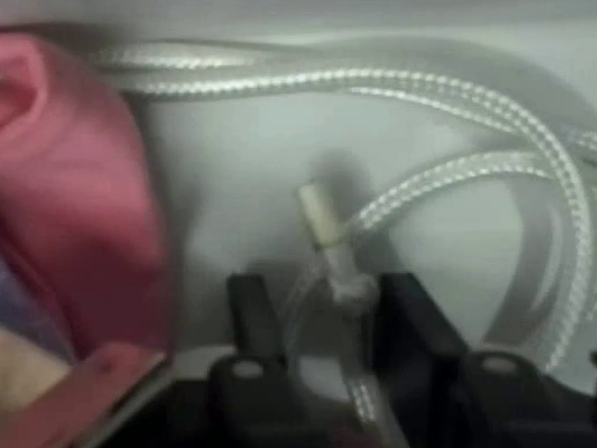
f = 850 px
closest to cam between the point at (483, 195) and the pink cloth?
The pink cloth.
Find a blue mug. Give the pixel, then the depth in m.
I can't see the blue mug here.
depth of the point at (378, 178)
I need it in m. Round it.
About 0.19 m.
What's the distance from my viewpoint to the point at (287, 120)? I need it in m. Round it.
About 0.19 m.
